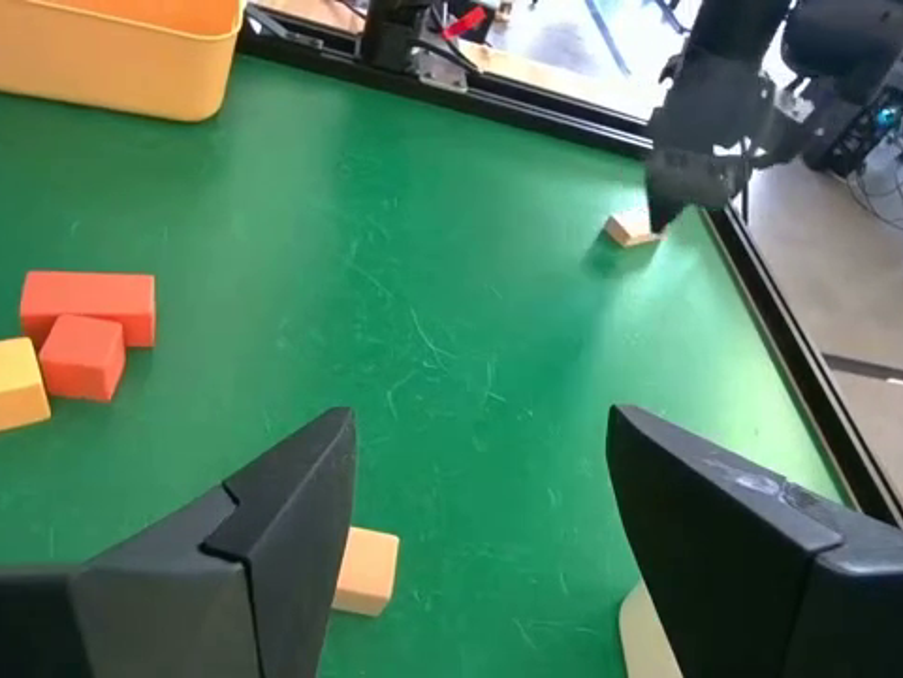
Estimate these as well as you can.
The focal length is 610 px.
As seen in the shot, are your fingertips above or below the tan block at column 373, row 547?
above
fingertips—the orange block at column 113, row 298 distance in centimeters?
27.9 cm
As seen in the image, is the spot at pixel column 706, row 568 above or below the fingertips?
below
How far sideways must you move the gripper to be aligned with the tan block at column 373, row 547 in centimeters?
left by 4.1 cm
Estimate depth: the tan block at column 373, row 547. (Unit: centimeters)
27.5 cm
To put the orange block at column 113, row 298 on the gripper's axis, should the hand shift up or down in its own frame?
down
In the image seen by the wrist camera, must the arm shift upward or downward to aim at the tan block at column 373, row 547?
down
